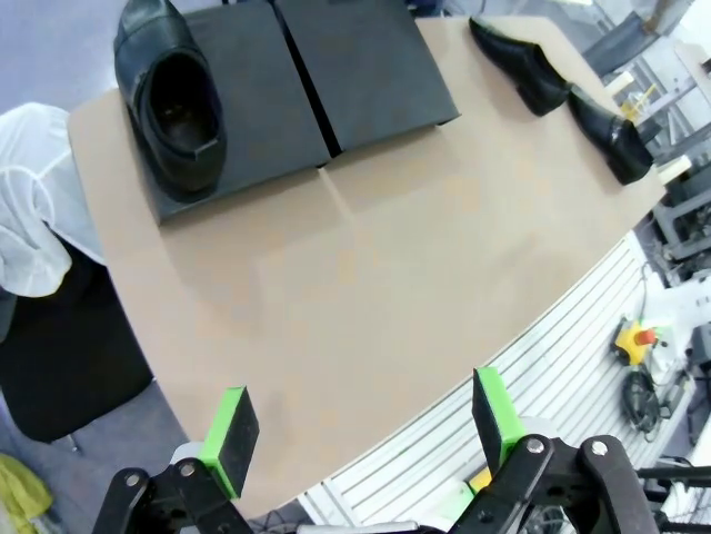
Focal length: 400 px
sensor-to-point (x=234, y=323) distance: 45.3 cm
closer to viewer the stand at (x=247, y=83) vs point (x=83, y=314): The stand at (x=247, y=83)
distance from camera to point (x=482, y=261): 58.3 cm
